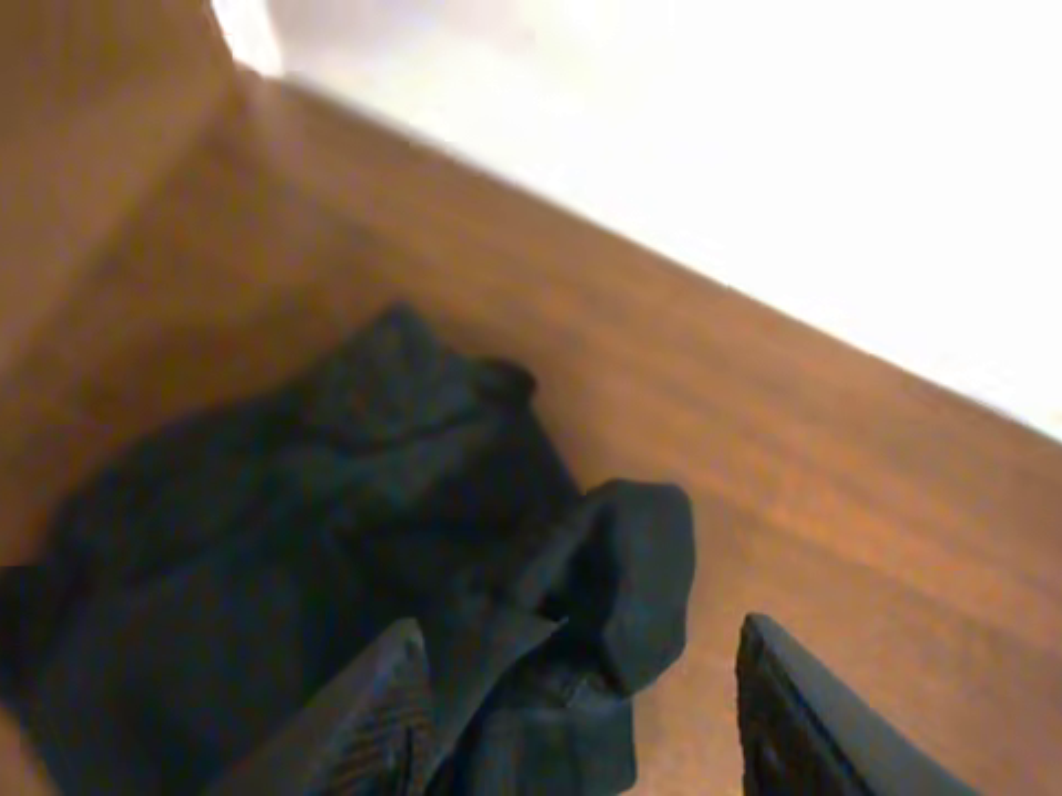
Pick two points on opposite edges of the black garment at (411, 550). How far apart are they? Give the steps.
Real span: about 31.7 cm
Edge pixels: (40, 550), (693, 550)
Span in the image = 693 - 40 = 653 px
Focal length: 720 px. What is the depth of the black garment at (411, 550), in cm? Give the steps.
Depth = focal length * real span / span in the image = 720 * 31.7 / 653 = 35.0 cm
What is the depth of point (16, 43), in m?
0.346
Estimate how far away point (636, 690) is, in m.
0.358
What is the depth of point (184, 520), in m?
0.345
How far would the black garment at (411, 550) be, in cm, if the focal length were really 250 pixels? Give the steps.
Depth = focal length * real span / span in the image = 250 * 31.7 / 653 = 12.1 cm
